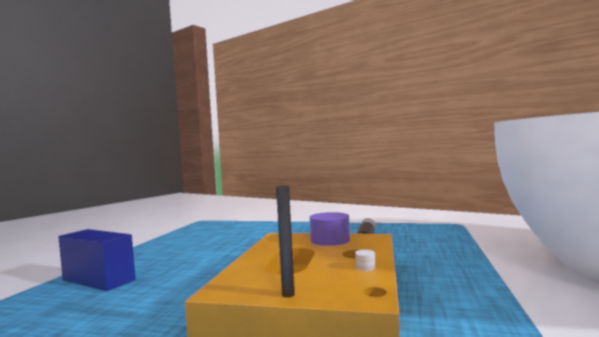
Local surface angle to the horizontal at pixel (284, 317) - 90°
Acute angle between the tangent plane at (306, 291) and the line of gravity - 90°
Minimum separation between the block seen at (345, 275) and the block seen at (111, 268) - 102 millimetres
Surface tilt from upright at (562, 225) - 28°
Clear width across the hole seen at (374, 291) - 14 millimetres
